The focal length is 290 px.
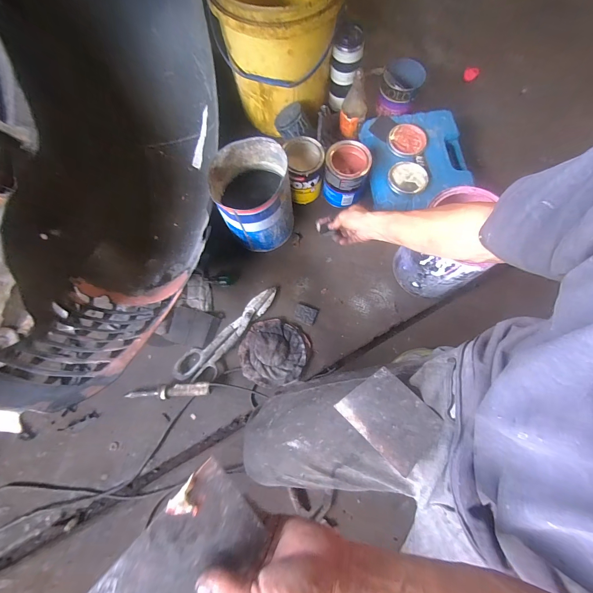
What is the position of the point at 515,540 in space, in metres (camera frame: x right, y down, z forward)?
(0.231, 0.257, 0.308)

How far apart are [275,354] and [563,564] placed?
1.606ft

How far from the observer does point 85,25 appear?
24.21 inches

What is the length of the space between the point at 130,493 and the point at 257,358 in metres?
0.37

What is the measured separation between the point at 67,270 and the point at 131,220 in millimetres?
211

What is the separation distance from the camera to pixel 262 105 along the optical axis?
732 millimetres

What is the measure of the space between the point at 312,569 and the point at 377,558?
0.199 ft

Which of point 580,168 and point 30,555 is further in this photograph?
point 30,555

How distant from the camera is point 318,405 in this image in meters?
0.43

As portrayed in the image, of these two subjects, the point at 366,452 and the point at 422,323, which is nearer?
the point at 366,452

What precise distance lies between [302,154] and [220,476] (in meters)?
0.67

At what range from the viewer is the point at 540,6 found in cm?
96.8

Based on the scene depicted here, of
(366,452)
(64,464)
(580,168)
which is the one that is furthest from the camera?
(64,464)

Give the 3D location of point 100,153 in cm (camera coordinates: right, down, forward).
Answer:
(-55.1, -40.4, 82.1)

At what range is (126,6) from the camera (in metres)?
0.62

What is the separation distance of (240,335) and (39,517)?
1.708 ft

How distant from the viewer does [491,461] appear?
32.3 cm

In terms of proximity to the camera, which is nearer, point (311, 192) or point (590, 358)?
point (590, 358)

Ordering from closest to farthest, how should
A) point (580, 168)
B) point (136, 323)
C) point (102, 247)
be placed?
point (580, 168)
point (136, 323)
point (102, 247)

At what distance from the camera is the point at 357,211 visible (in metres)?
0.59

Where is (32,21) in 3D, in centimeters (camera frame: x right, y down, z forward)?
(-51.9, -54.2, 57.4)

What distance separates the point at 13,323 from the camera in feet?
2.22

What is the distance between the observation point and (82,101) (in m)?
0.72
